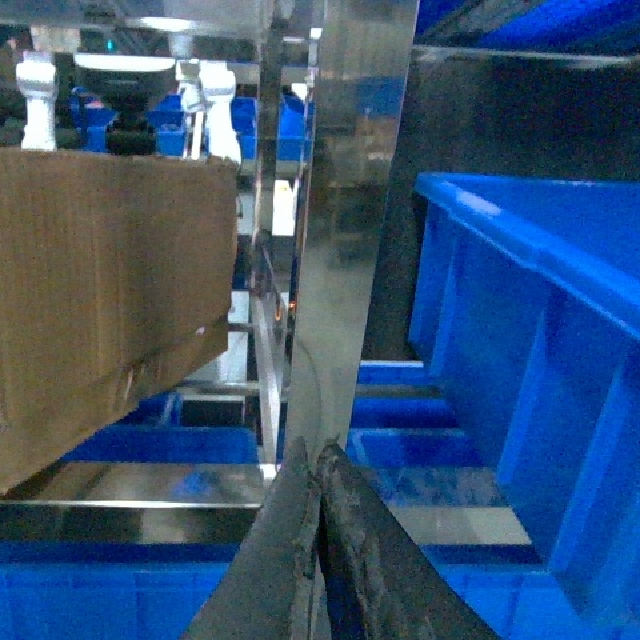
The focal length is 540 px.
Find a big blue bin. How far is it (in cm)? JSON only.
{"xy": [555, 386], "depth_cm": 29.7}
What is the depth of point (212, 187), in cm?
50.2
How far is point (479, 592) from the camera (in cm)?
58.6
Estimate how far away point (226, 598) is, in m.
0.06
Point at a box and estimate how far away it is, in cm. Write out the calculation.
Pixel: (28, 300)
Endpoints: (32, 150), (32, 475)
Size in the image = 475 − 150 = 325 px
Physical size ≈ 19.4 cm
Depth = focal length × physical size ÷ size in the image = 540 × 19.4 ÷ 325 = 32.2 cm
